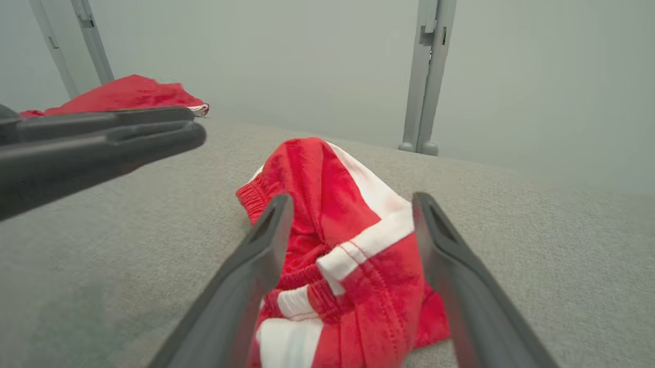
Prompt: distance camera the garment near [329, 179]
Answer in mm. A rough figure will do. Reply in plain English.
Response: The garment near [329, 179] sits about 221 mm away.

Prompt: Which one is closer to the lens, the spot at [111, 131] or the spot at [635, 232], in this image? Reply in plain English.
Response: It looks like the spot at [111, 131] is nearer.

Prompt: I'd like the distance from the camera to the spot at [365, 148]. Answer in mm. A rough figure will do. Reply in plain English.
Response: Around 421 mm.

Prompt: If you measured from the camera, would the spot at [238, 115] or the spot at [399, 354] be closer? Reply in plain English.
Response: That would be the spot at [399, 354].

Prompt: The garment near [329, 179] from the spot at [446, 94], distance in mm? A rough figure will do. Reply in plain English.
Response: My estimate is 539 mm.

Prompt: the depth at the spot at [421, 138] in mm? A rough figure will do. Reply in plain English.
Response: Approximately 718 mm.

